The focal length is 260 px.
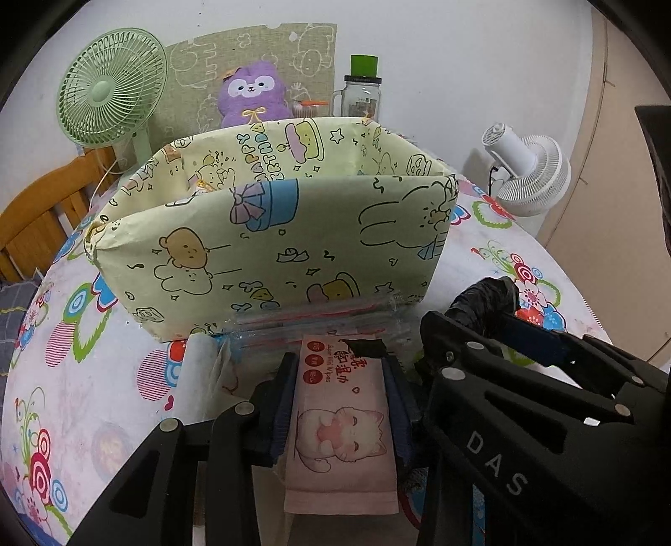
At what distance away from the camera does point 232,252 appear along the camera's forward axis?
0.344ft

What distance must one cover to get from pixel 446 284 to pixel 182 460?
202mm

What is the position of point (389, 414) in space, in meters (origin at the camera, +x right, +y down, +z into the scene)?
(0.020, 0.046, 0.089)

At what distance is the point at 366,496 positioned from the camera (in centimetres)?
6.8

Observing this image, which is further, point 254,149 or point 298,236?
point 254,149

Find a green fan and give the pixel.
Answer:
[109, 93]

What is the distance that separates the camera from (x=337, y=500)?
6.7cm

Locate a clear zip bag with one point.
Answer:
(319, 319)

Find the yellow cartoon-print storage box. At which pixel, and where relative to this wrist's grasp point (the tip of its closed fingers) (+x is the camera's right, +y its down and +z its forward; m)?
(273, 248), offset (-0.028, -0.055, -0.020)

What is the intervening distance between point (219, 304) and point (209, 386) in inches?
1.77

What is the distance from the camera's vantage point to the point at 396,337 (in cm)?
16.1

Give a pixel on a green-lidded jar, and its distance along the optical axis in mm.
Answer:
(363, 93), 367 mm

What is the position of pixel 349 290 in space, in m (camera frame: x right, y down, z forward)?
(0.007, -0.002, 0.146)

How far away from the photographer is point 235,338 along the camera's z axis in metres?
0.142

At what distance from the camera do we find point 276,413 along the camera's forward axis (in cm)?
7.6

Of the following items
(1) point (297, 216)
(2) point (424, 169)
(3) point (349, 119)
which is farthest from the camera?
(3) point (349, 119)

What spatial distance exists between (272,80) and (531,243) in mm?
514

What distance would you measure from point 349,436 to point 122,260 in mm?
123

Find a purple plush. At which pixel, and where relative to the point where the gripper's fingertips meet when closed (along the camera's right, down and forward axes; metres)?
(252,97), offset (-0.154, -0.388, 0.217)

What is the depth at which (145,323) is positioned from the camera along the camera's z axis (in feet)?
0.420

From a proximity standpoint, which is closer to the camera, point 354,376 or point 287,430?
point 287,430

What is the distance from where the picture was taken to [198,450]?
0.061 m

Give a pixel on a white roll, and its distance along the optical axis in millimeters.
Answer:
[195, 370], 105 millimeters
